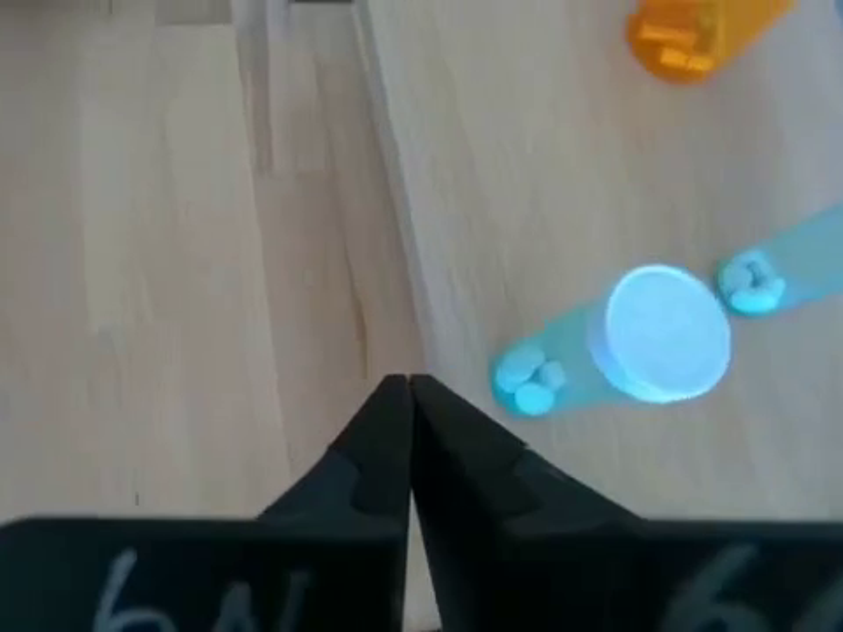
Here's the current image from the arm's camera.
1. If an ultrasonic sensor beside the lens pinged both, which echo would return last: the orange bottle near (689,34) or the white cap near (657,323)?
the orange bottle
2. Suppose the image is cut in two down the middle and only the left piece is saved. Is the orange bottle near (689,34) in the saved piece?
no
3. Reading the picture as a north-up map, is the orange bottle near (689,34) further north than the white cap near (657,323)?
yes
